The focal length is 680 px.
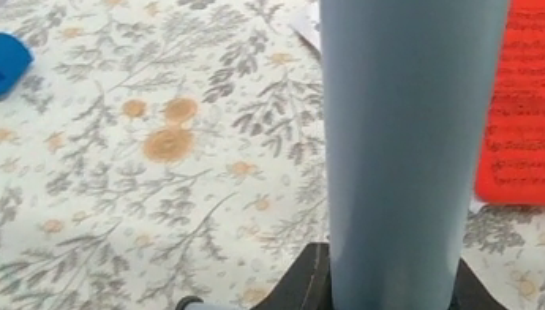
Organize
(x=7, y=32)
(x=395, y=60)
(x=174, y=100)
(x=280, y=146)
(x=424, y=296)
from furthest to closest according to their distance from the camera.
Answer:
1. (x=7, y=32)
2. (x=174, y=100)
3. (x=280, y=146)
4. (x=424, y=296)
5. (x=395, y=60)

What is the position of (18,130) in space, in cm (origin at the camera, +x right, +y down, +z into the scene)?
(-20.3, -2.0, 60.0)

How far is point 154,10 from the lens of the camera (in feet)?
2.307

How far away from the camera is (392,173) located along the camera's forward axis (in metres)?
0.080

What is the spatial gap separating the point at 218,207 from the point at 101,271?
0.300 feet

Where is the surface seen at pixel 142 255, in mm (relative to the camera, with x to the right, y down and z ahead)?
(-88, 71, 500)

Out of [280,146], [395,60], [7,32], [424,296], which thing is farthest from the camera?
[7,32]

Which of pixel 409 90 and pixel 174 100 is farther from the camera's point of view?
pixel 174 100

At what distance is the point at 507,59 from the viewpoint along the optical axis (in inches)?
23.96

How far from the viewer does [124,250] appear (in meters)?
0.505

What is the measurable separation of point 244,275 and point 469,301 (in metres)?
0.386

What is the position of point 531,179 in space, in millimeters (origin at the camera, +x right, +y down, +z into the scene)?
(203, 19, 506)

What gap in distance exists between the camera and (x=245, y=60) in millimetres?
639

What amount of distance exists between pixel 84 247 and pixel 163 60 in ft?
0.685

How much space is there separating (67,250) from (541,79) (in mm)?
415

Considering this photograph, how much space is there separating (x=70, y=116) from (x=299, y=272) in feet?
1.697

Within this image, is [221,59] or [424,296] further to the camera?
[221,59]

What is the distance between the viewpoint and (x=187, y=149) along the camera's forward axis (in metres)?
0.569

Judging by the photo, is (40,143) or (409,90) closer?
(409,90)

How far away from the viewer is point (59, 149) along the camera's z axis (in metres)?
0.581

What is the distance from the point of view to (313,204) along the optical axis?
0.516 m

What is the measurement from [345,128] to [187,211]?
1.488ft

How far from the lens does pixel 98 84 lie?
63.3 centimetres
